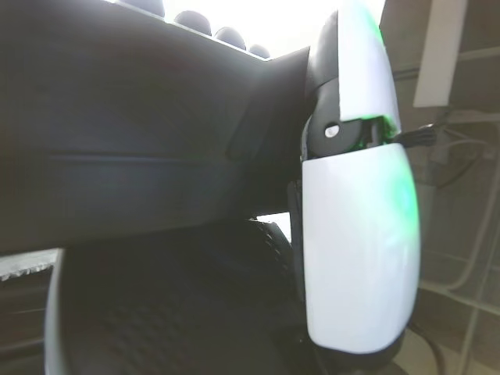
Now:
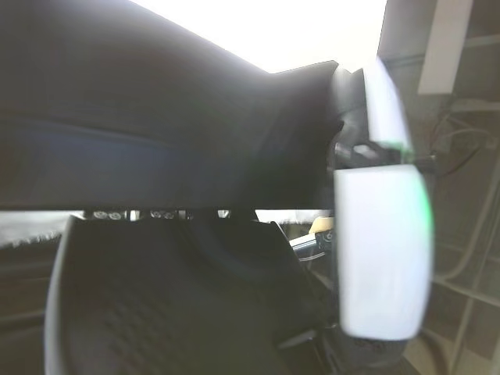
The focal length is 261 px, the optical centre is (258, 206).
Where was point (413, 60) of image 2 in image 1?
[408, 74]
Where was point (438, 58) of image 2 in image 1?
[433, 71]
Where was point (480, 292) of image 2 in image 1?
[484, 303]
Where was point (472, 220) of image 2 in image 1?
[473, 230]
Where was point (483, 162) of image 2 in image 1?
[481, 171]
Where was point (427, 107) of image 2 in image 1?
[424, 119]
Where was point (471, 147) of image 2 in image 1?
[469, 157]
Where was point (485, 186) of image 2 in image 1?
[485, 195]
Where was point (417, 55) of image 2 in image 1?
[412, 70]
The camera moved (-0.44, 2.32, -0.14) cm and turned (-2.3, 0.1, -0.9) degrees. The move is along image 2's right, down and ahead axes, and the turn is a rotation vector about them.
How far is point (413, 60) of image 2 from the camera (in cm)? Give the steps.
Match in image 1: (408, 74)
Lens distortion: small
Corrected for the turn = (408, 74) rotated by (2.3, -0.1, 0.9) degrees = (413, 63)
Shift in y = 63 - 60 = 3 px, too small to triangulate
Depth by eye ~ 161.9 cm
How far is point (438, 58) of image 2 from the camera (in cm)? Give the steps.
Match in image 1: (433, 71)
Lens distortion: too large to triangulate
Depth by eye ~ 159.9 cm
